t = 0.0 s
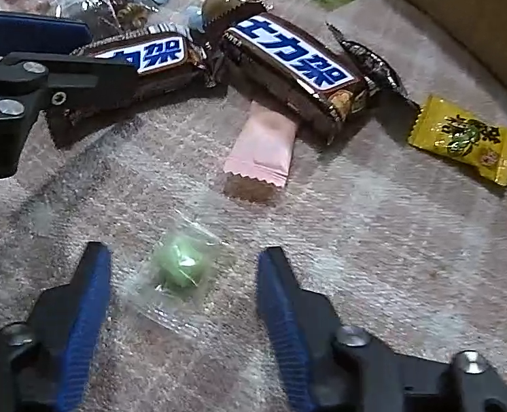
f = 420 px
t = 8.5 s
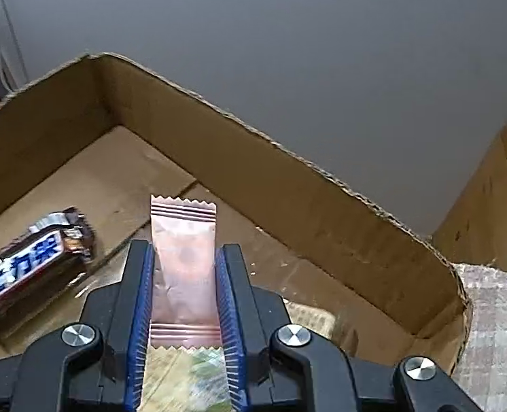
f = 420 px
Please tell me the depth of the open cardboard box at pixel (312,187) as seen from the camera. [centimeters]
19.8 cm
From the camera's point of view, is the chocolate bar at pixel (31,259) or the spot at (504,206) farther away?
the spot at (504,206)
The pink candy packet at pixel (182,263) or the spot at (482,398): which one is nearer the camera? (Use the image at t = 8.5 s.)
the pink candy packet at pixel (182,263)
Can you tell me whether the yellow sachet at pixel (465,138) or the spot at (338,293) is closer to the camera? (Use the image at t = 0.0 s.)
the spot at (338,293)
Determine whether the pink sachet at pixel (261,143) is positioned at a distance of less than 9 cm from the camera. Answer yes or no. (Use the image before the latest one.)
no
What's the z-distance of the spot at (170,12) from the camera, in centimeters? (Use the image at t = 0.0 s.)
19.5 cm
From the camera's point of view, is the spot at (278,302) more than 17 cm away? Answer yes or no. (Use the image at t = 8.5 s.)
no
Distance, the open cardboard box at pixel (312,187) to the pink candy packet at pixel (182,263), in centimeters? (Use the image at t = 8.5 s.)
9.2 cm
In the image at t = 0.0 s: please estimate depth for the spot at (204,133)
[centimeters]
16.1 cm
